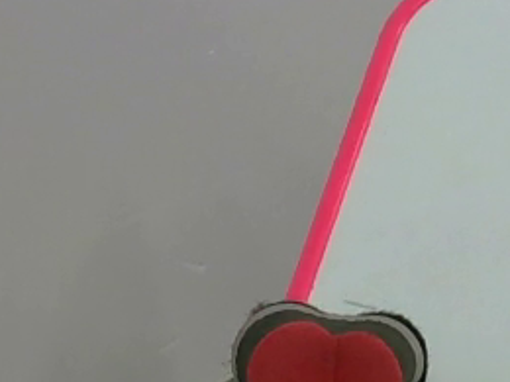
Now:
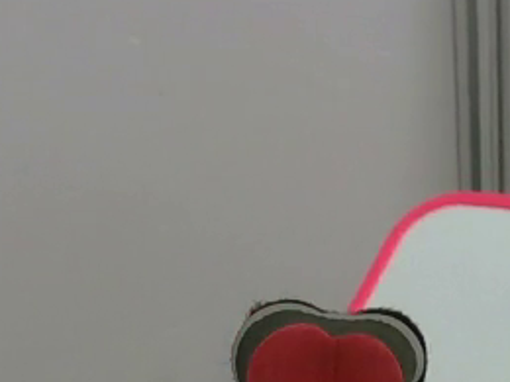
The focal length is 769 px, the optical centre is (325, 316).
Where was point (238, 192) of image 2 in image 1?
[296, 4]
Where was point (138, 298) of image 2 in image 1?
[177, 127]
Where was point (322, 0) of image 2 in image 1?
out of view
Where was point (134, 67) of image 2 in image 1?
out of view
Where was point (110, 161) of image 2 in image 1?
out of view
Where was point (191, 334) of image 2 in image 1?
[235, 177]
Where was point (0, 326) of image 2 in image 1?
[11, 147]
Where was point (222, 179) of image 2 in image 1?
out of view
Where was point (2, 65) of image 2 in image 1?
out of view
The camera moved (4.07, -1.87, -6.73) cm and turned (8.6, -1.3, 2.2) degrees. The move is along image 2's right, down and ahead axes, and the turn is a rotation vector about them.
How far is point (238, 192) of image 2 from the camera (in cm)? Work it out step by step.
In image 1: (296, 4)
Lens distortion: small
With the camera's turn undone = (296, 4) rotated by (-8.6, 1.3, -2.2) degrees = (305, 133)
Parallax in x = 305 − 238 = 67 px
Pixels from centre = 305 − 325 = -20 px
Depth = (focal length × move right − pixels from centre × move ahead) / parallax = (769 × 4.07 − (-20) × (-6.73)) / 67 = (3129.83 − 134.6) / 67 = 2995.23 / 67 = 44.7 cm
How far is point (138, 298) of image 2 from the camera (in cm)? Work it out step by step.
In image 1: (177, 127)
Lens distortion: small
With the camera's turn undone = (177, 127) rotated by (-8.6, 1.3, -2.2) degrees = (194, 252)
Parallax in x = 194 − 138 = 56 px
Pixels from centre = 194 − 325 = -131 px
Depth = (focal length × move right − pixels from centre × move ahead) / parallax = (769 × 4.07 − (-131) × (-6.73)) / 56 = (3129.83 − 881.63) / 56 = 2248.2 / 56 = 40.1 cm
